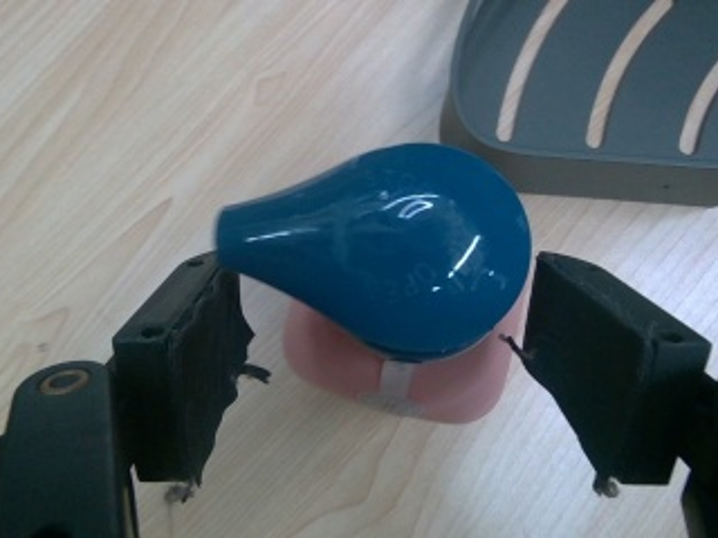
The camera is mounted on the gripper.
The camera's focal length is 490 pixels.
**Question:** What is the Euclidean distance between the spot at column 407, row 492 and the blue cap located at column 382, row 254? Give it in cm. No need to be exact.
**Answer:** ~15 centimeters

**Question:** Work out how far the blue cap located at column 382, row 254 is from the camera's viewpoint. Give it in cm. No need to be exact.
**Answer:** ~9 centimeters

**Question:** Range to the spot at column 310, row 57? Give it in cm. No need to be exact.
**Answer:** ~24 centimeters

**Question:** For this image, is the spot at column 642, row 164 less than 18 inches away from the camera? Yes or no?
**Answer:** yes

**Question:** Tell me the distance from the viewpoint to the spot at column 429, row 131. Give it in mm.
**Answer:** ~233 millimeters

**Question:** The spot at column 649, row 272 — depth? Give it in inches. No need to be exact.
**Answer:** ~9 inches

